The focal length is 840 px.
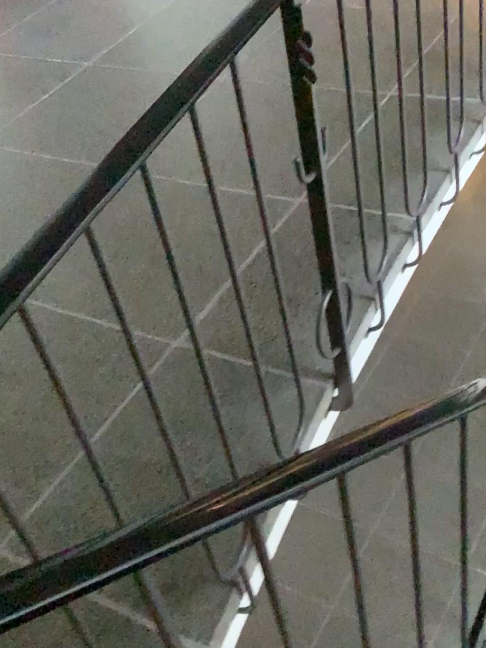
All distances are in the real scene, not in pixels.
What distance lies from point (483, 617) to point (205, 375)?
0.79 m

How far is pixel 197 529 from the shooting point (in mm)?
802

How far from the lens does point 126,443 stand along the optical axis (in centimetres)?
190

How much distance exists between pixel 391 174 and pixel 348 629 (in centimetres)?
156

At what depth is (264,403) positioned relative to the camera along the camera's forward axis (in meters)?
1.88

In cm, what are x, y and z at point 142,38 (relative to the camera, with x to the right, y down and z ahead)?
(-45, -126, 373)

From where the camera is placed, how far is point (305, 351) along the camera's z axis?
2.05m

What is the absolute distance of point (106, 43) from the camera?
377cm

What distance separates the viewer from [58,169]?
2.99 m

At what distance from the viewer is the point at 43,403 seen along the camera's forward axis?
201 cm

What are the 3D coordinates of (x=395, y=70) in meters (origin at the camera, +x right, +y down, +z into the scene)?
(0.42, -0.69, 2.30)

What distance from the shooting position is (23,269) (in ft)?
2.93

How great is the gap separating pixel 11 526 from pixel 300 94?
1.05 m

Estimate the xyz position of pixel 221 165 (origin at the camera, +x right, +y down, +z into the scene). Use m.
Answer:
(-0.06, -0.45, 2.40)

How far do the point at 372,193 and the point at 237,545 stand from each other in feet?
4.41

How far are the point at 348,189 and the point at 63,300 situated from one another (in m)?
0.87

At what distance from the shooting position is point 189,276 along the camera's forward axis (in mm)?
2242
